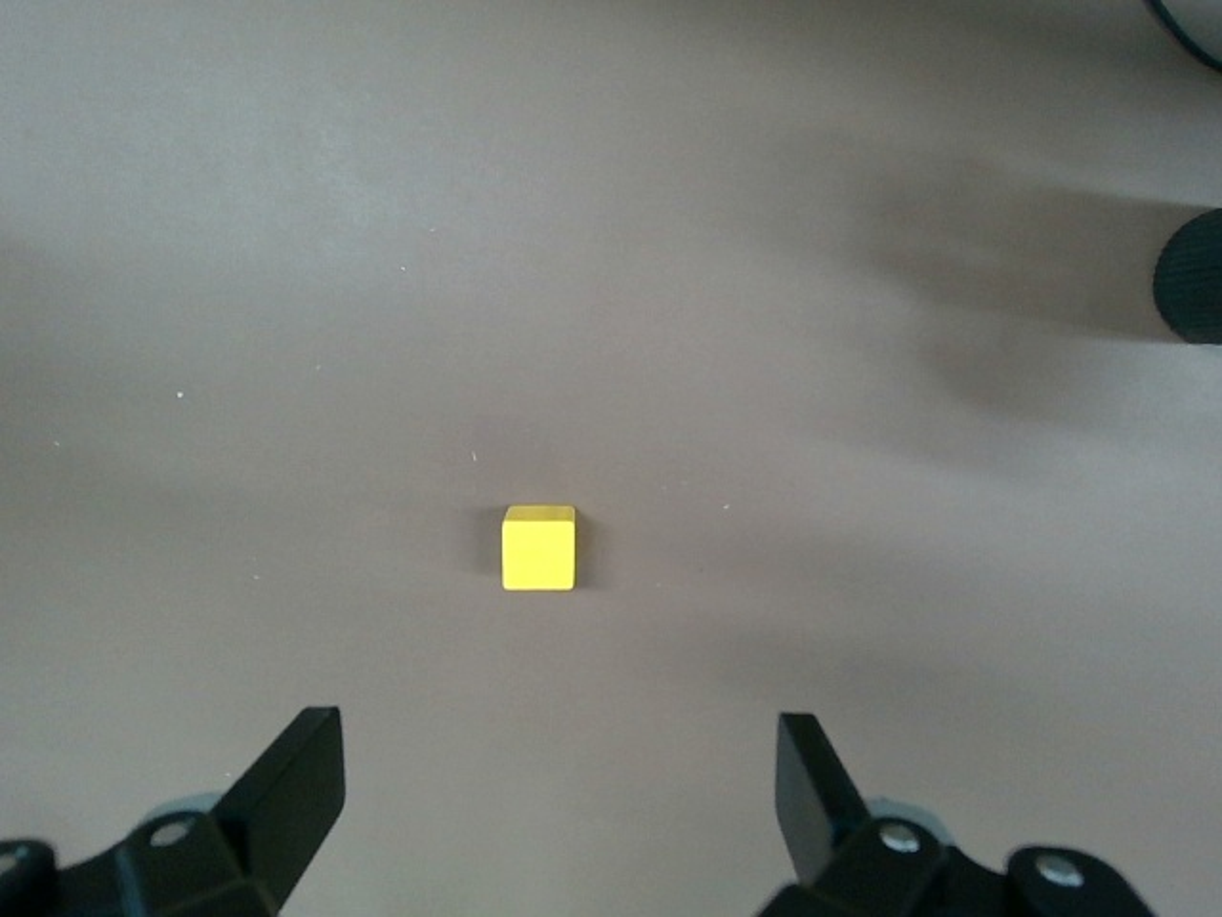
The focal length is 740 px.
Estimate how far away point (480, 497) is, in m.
0.556
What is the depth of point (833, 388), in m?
0.542
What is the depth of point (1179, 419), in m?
0.546
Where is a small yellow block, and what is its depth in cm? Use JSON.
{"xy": [537, 533], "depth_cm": 51.0}
